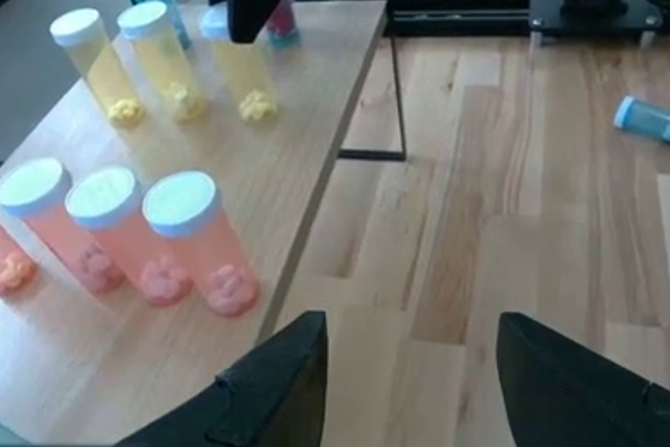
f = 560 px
Q: Mirror this picture across its vertical midline: is the yellow bottle at (146,17) now right or left of centre?
A: right
Q: Would packing the yellow bottle at (146,17) away shrink the tally of items left of the gripper in the camera's view?
A: yes
